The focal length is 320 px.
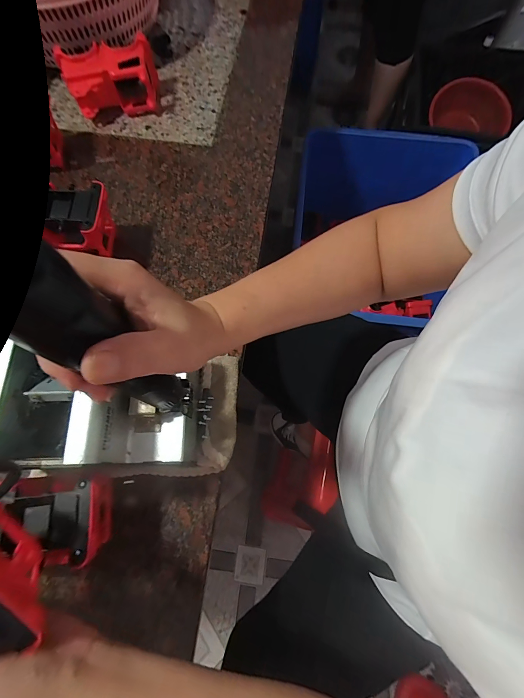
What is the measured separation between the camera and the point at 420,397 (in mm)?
207

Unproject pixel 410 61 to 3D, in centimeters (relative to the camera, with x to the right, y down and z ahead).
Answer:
(50.7, -98.5, 109.2)

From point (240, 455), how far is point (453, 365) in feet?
2.936

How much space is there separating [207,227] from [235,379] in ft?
0.831

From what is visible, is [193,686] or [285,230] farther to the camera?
[285,230]

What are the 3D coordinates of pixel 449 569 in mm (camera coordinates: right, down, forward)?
(96, 113, 163)

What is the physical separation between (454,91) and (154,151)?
1.163 metres

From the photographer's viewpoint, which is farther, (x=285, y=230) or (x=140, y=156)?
(x=285, y=230)

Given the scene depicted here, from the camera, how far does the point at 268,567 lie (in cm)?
92.1

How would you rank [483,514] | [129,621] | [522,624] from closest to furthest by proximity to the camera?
[522,624] → [483,514] → [129,621]

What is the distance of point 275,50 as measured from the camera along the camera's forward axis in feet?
2.073

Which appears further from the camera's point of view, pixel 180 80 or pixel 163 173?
pixel 180 80

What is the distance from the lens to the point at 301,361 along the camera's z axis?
491mm

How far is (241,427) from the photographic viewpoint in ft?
3.330

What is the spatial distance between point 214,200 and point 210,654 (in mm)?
1122

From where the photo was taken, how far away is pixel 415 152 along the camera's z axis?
3.030 feet

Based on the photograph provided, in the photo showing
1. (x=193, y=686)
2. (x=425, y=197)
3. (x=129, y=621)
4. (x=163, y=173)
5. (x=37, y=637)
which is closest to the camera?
(x=37, y=637)

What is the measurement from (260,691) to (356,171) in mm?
1140

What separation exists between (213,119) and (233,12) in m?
0.325

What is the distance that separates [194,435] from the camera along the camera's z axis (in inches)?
14.69

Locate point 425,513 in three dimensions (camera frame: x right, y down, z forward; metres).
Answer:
(0.094, 0.095, 0.184)

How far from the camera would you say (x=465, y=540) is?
16.1 cm

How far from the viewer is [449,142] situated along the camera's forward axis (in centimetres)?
91.2
